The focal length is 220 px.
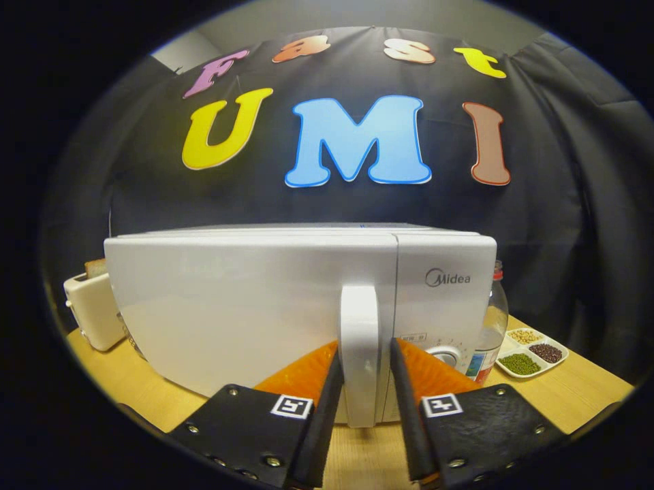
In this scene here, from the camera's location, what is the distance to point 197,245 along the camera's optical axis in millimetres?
145

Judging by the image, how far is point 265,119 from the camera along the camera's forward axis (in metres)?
0.514

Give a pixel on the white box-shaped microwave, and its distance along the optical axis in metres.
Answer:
[234, 306], 0.147 metres

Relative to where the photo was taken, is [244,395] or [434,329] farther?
[434,329]

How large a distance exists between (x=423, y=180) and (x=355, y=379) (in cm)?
48.4

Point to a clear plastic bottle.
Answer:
[492, 327]

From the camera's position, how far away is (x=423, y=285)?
127 millimetres

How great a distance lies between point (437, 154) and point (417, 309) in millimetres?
483

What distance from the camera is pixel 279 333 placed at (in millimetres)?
144

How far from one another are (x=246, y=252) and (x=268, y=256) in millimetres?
16

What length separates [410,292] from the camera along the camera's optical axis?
12.9cm

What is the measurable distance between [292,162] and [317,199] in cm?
12.7

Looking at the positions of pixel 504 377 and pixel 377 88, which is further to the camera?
pixel 377 88

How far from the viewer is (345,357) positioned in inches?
4.25

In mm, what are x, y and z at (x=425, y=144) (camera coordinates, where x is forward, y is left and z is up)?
(449, -223, 284)

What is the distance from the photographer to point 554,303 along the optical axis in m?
0.392

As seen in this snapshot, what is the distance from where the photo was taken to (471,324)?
0.126 meters

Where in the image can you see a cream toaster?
(90, 309)

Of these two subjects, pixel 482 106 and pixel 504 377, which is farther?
pixel 482 106

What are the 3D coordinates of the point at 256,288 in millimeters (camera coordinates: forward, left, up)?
(142, 48, -33)
